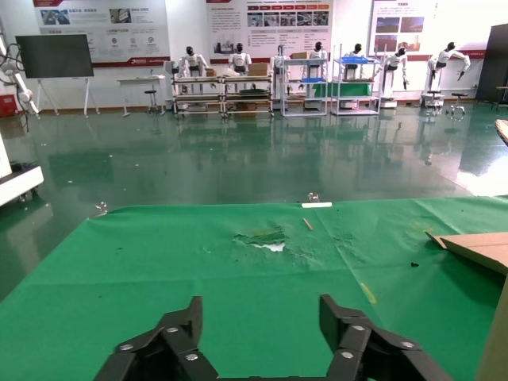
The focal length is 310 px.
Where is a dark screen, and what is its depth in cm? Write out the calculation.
Location: (55, 55)
Edge pixels: (21, 57), (90, 56)
Size in pixels = √((90 - 21)² + (57 - 56)²) = 69 px
Actual size ≈ 108.8 cm
Distance from the camera = focal length · actual size / size in pixels = 310 · 108.8 / 69 = 488.8 cm
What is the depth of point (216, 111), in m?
5.35
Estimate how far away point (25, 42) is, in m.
5.01
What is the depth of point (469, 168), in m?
2.86
